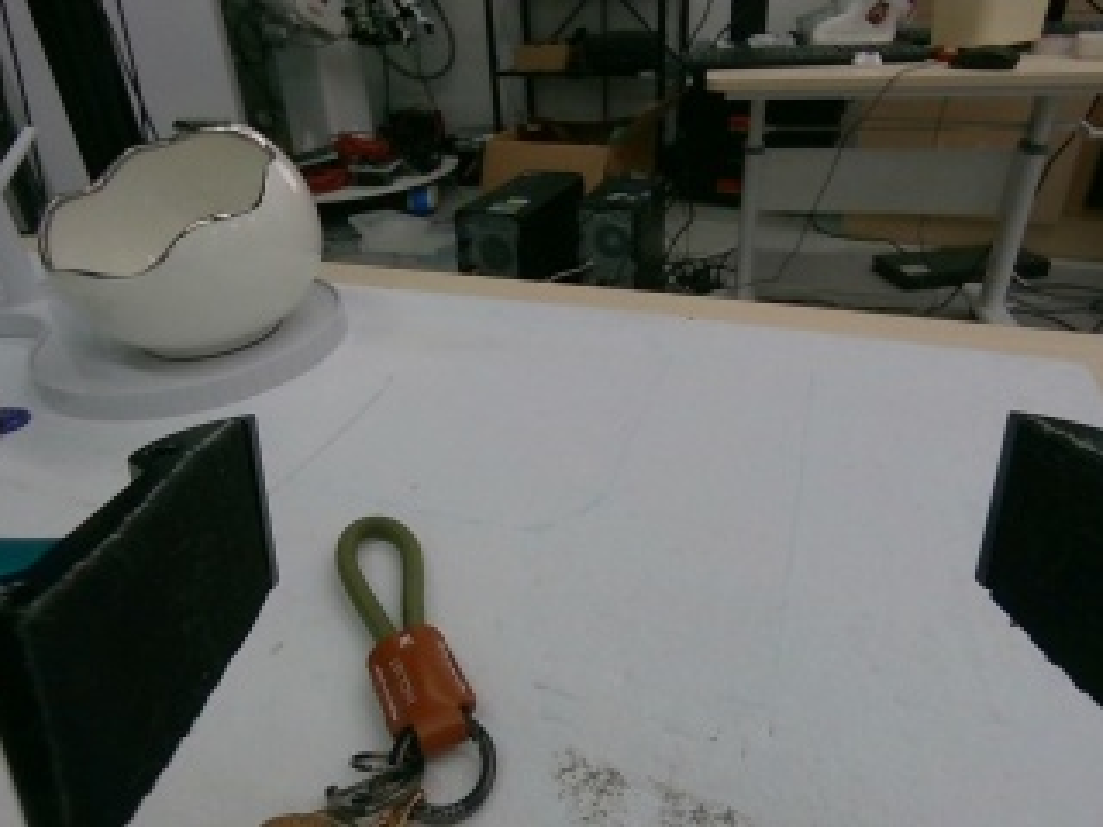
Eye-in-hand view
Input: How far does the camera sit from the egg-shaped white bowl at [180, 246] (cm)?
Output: Around 33.6 centimetres
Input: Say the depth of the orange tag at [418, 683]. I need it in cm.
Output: Around 20.5 centimetres
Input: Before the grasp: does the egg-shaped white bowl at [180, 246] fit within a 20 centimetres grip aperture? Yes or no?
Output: Yes
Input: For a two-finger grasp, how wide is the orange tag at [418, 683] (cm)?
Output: Around 2.3 centimetres
